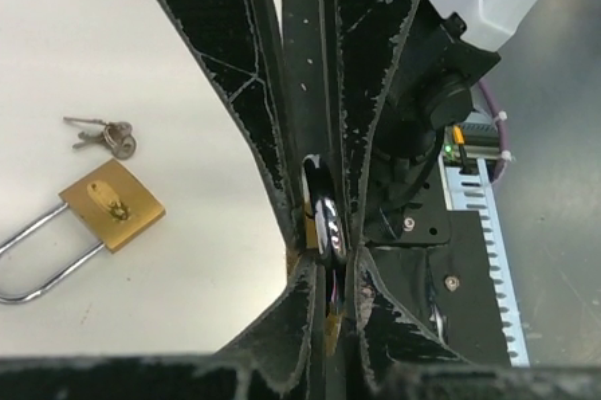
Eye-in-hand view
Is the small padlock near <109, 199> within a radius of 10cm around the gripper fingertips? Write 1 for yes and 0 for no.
0
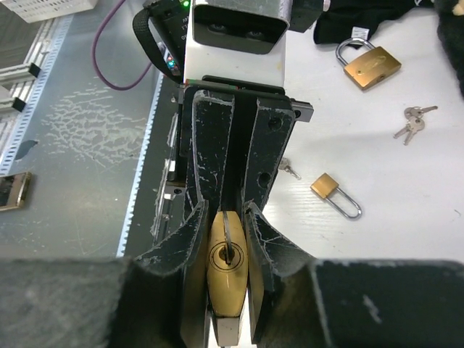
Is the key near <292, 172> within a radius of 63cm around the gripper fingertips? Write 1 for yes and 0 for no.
1
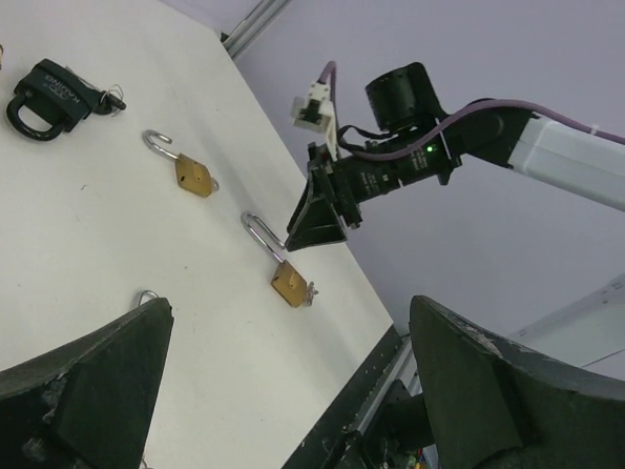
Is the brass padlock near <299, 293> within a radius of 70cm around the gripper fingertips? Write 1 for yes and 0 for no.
1
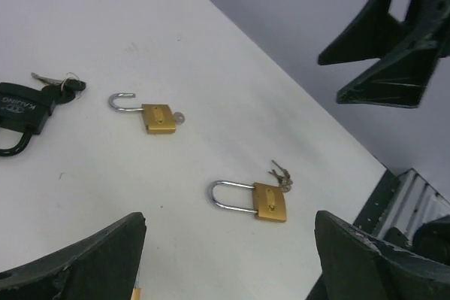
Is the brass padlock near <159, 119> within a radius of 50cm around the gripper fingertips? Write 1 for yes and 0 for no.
1
